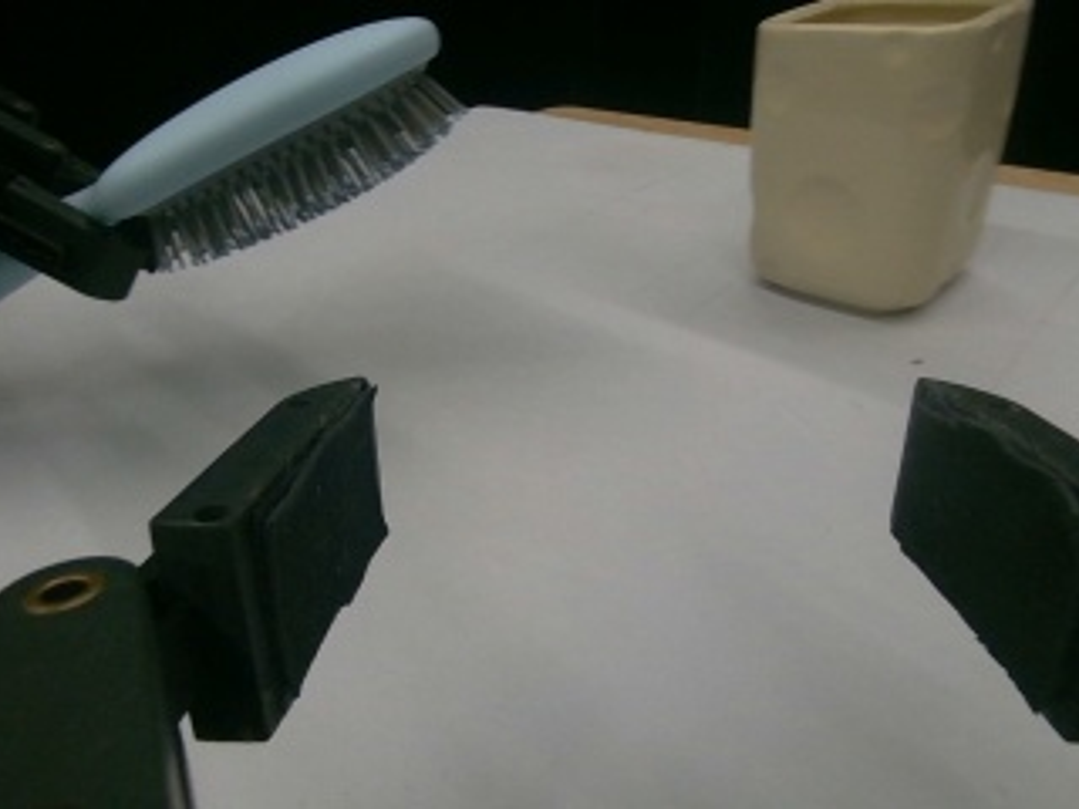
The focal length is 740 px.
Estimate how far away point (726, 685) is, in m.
0.17
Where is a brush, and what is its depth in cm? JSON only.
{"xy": [325, 123], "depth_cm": 22.1}
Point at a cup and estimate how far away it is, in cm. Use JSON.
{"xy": [885, 75], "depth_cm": 24.6}
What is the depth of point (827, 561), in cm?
19.6
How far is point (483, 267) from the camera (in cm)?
37.5
